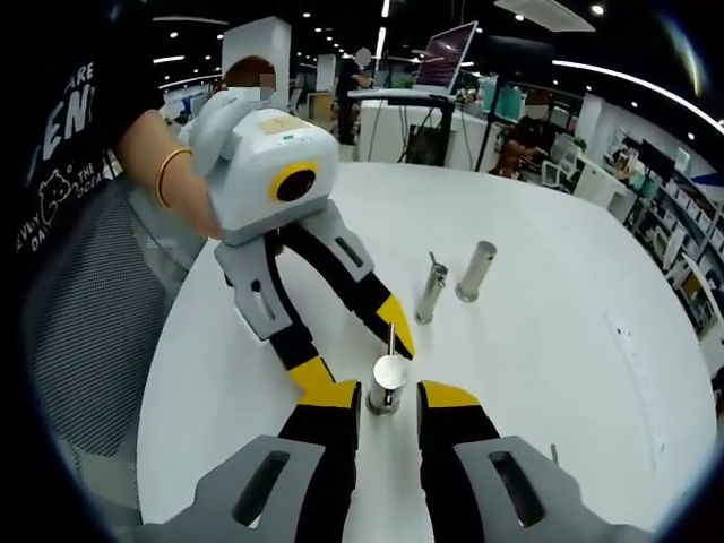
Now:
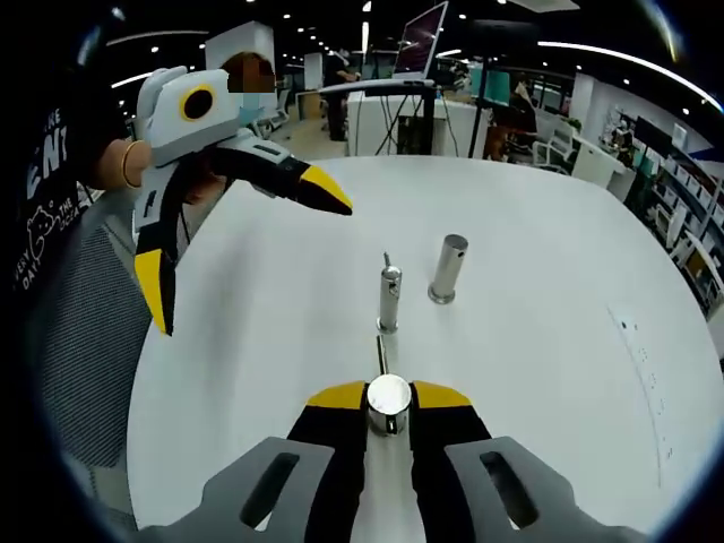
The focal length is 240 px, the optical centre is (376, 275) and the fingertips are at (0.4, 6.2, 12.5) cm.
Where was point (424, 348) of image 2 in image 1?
[448, 343]
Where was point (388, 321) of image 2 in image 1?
[426, 312]
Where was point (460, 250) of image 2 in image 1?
[490, 255]
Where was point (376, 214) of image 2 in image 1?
[393, 220]
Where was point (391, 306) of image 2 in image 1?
[433, 297]
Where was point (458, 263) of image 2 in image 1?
[486, 266]
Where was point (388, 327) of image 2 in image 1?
[424, 318]
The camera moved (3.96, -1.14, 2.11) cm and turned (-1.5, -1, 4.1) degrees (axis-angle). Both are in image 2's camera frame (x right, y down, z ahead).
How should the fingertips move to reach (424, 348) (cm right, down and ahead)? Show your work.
In image 1: (448, 343)
Lens distortion: too large to triangulate
Estimated depth ≈ 18.5 cm
Right of the camera ≈ 3.9 cm
Down from the camera ≈ 5.9 cm
Offset = (right, down, depth) − fingertips = (3.9, 5.9, 18.5) − (0.4, 6.2, 12.5) = (3.5, -0.3, 6.0) cm
Between the fingers? no
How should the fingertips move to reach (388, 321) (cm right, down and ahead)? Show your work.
In image 1: (426, 312)
Lens distortion: small
Without the rotation = (426, 312) rotated by (1.5, 1, -4.1) degrees = (432, 302)
Shift in x = 432 − 388 = 44 px
Pixels from centre = 432 − 376 = 56 px
Depth = (focal length × move right − pixels from centre × move ahead) / shift = (240 × 3.96 − 56 × 2.11) / 44 = (950.4 − 118.16) / 44 = 832.24 / 44 = 18.9 cm
Right of the camera = (x − centre x) × depth / focal length = (388 − 376) × 18.9 / 240 = 0.9 cm
Down from the camera = (y − centre y) × depth / focal length = (321 − 275) × 18.9 / 240 = 3.6 cm
Offset = (right, down, depth) − fingertips = (0.9, 3.6, 18.9) − (0.4, 6.2, 12.5) = (0.5, -2.6, 6.4) cm
Between the fingers? no
